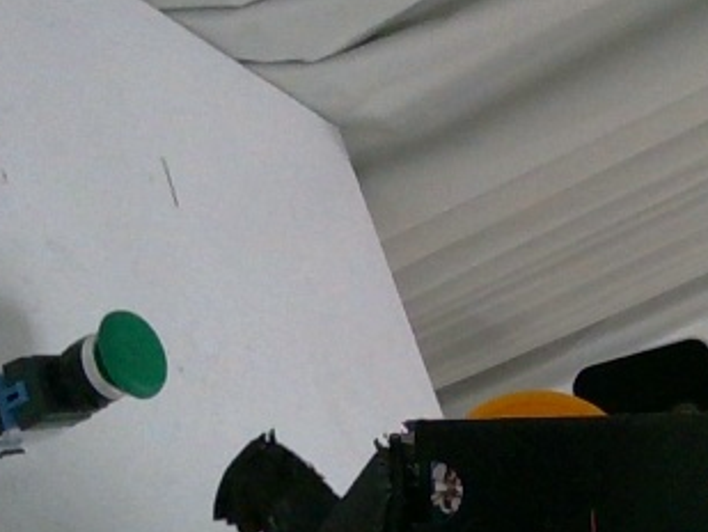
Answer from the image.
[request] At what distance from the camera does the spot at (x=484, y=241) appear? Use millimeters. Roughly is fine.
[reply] 1189 mm.
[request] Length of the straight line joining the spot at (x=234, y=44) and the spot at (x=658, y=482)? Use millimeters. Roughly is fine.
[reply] 729 mm.
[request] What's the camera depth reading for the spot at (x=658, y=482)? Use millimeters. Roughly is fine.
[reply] 81 mm.
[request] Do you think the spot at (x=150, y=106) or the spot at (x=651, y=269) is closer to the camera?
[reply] The spot at (x=150, y=106).
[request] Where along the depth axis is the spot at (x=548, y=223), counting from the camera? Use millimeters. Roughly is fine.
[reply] 1213 mm.
